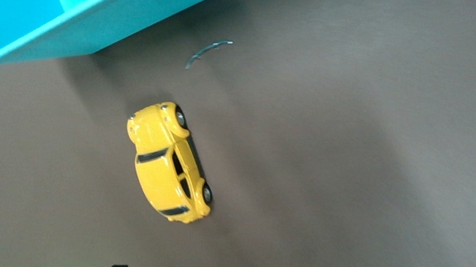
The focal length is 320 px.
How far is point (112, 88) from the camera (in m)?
0.281
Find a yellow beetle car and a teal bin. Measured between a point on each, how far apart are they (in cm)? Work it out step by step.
Yellow beetle car: pixel (170, 175), depth ~ 25.4 cm
Teal bin: pixel (41, 10), depth ~ 23.7 cm
Difference across the image ~ 15.5 cm
Depth difference = 25.4 - 23.7 = 1.7 cm
Straight-line distance = sqrt(difference across the image**2 + depth difference**2) = sqrt(15.5**2 + 1.7**2) = 15.6 cm
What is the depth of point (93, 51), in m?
0.269
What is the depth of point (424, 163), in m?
0.239
